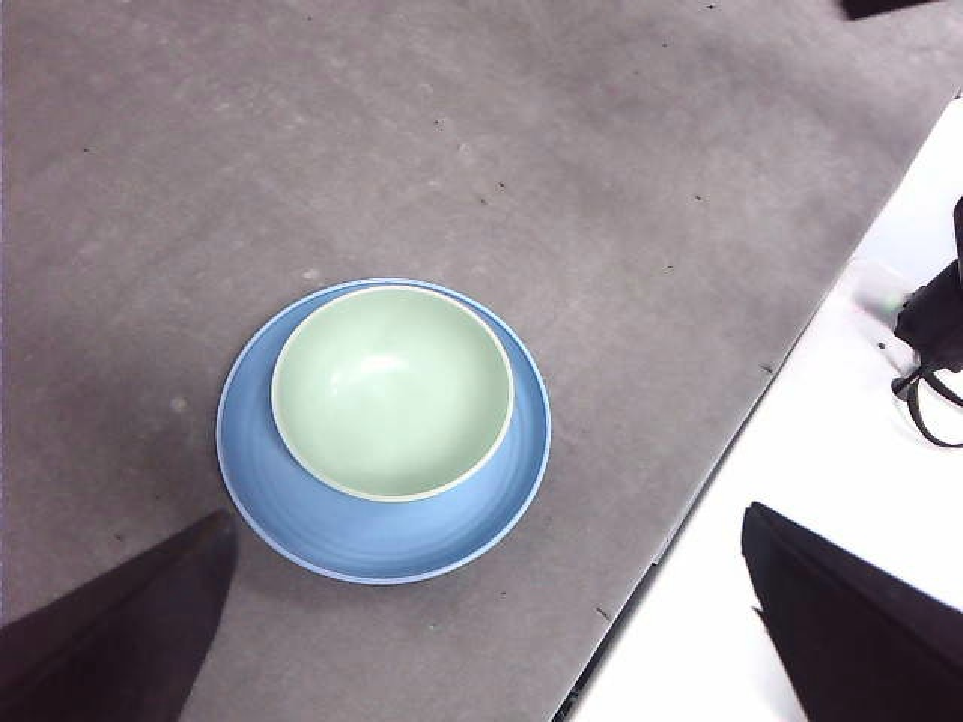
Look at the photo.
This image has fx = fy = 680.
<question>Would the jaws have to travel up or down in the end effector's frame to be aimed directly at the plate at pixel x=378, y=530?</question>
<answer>down</answer>
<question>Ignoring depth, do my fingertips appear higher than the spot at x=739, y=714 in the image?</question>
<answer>yes</answer>
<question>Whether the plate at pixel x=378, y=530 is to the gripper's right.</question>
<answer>no</answer>
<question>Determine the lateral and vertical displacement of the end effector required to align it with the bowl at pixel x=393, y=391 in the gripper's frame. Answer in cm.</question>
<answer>left: 6.6 cm, down: 10.3 cm</answer>
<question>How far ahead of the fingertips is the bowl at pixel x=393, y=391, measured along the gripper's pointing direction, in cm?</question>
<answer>30.5 cm</answer>
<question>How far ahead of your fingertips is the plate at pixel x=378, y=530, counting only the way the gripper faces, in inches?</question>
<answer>9.2 in</answer>
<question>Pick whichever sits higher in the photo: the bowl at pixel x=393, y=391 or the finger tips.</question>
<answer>the bowl at pixel x=393, y=391</answer>
